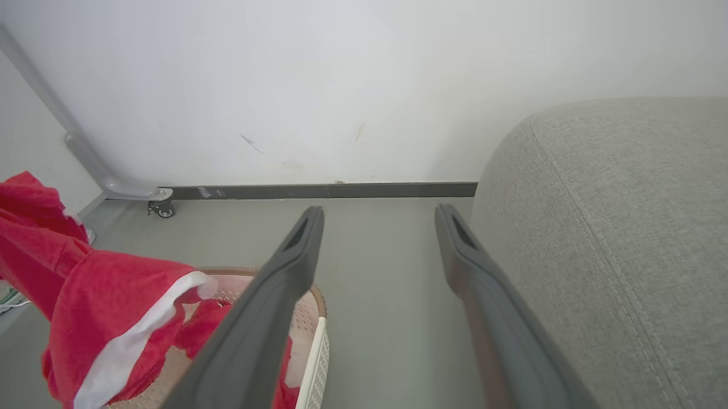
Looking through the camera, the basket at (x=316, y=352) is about 297mm away.
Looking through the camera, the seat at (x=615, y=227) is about 179mm away.
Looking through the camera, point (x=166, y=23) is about 486mm away.
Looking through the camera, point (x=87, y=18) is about 489mm away.
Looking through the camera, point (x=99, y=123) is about 649mm away.
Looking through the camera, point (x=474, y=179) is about 658mm away.
